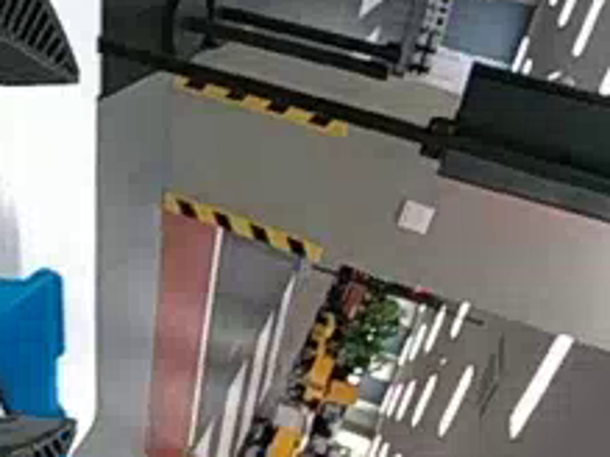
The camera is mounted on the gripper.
Say which is nearer to the lens: pixel (316, 391) or pixel (98, 115). Return JSON.
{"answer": "pixel (98, 115)"}
How do pixel (486, 93) and pixel (371, 321) compare, which is closer to the camera? Return JSON.
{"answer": "pixel (486, 93)"}
How far away from the viewer does pixel (279, 23) sit? Answer in m. Return JSON.
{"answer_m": 2.65}
What is the true 3D distance from pixel (84, 26) to pixel (371, 321)? Answer in m. Return JSON.
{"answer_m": 10.24}
Work out how far pixel (279, 23) is from pixel (143, 419). Answer in m. Return JSON.
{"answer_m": 2.48}
Give me the range from the camera to pixel (84, 26). Answer in m. Return JSON.
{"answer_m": 0.60}
